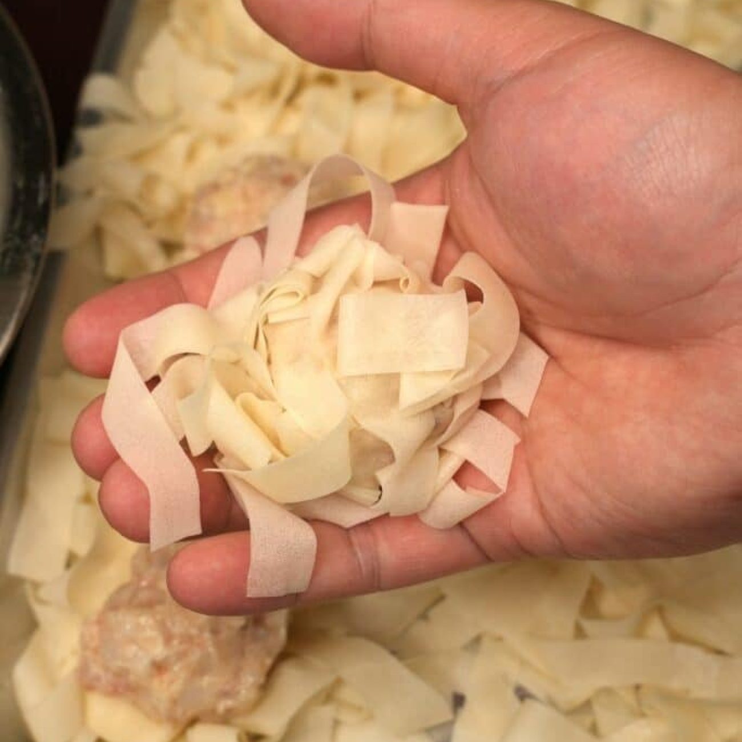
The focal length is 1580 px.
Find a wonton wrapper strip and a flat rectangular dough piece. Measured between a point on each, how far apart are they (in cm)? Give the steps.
Wonton wrapper strip: at (151, 454), depth ≈ 30.5 cm
Flat rectangular dough piece: at (401, 333), depth ≈ 30.9 cm
Gap across the image ≈ 5.4 cm
Depth gap = 30.9 − 30.5 = 0.4 cm
Distance = √(gap across the image² + depth gap²) = √(5.4² + 0.4²) = 5.4 cm
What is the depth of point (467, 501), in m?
0.312
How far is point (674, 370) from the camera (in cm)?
30.6
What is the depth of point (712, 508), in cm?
29.8
